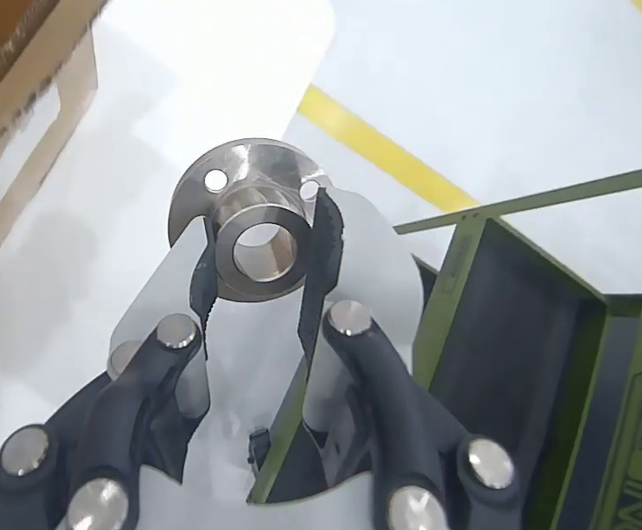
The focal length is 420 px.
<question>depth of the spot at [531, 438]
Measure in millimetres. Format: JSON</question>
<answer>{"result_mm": 819}</answer>
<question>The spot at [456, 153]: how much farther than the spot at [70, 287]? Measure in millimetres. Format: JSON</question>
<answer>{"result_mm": 1010}</answer>
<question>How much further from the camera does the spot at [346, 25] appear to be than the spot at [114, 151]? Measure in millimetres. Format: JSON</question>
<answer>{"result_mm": 822}</answer>
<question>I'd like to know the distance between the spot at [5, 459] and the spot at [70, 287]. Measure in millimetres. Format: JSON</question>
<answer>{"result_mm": 295}</answer>
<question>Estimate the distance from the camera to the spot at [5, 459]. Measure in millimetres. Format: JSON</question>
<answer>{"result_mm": 64}</answer>
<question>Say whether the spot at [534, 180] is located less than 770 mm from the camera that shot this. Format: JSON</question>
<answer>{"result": false}</answer>
